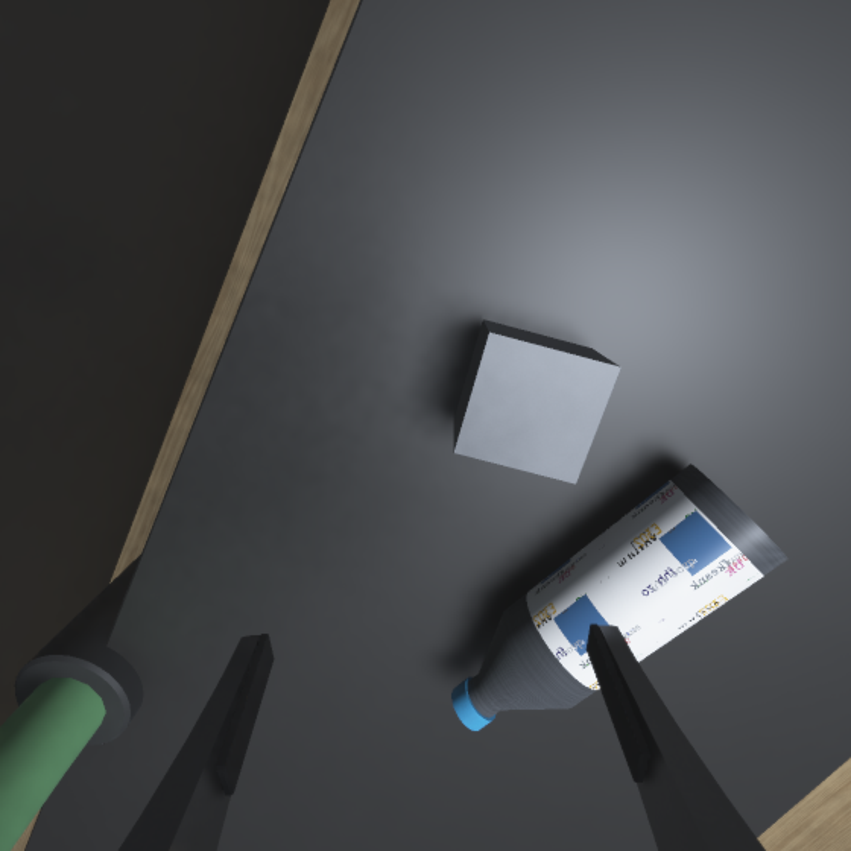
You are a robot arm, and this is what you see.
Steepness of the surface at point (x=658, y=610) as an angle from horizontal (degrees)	9
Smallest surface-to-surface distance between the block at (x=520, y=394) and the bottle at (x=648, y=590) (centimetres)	5.2
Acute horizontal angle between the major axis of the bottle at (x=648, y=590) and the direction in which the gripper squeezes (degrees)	45
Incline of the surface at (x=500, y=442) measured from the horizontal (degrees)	0
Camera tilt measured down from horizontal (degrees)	71
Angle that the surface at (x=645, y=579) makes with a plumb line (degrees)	53
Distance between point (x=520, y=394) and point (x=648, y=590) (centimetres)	13.0
